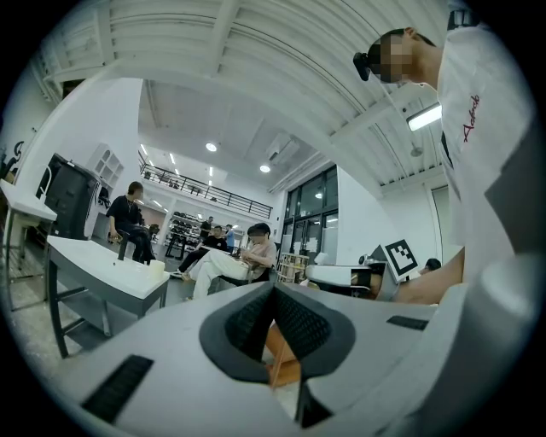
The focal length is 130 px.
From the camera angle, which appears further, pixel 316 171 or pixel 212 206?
pixel 212 206

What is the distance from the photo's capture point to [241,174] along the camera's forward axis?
22.971 ft

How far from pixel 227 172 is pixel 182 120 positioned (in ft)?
11.564

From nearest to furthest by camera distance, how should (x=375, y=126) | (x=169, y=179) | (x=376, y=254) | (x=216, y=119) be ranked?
(x=376, y=254) < (x=375, y=126) < (x=216, y=119) < (x=169, y=179)

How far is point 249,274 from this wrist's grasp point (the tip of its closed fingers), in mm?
1325

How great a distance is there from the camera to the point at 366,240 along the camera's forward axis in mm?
2579

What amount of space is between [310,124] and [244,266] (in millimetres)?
1944

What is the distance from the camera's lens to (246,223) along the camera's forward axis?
23.129 ft

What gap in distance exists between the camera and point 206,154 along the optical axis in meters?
6.092

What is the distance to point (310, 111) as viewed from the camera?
1381 mm

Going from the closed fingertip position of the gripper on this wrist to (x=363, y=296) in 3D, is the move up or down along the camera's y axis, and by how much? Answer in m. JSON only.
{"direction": "down", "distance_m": 0.072}

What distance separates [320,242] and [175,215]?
20.212 feet

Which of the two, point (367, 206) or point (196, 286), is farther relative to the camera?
point (367, 206)

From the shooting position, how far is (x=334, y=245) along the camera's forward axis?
3680 mm

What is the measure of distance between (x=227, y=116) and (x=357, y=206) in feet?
18.864

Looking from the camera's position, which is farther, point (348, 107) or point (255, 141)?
point (255, 141)

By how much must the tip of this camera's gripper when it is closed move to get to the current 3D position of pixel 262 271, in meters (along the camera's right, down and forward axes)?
(-0.120, 0.574, 1.286)

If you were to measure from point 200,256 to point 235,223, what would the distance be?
4748 mm

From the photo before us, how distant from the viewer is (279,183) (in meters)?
6.748

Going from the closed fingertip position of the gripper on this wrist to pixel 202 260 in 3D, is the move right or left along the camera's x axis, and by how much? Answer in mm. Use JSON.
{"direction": "left", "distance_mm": 789}

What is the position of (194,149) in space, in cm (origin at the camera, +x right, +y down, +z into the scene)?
(-412.5, -355.0, 574.7)

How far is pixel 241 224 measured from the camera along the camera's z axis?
6.942 m

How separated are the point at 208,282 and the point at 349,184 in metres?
4.015

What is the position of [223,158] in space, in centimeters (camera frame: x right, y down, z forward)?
(-268.4, -320.5, 644.0)

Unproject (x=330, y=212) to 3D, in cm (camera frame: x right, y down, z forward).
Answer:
(199.7, -13.3, 417.9)

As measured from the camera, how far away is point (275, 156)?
17.200ft

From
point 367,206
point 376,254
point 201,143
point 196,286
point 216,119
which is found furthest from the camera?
point 201,143
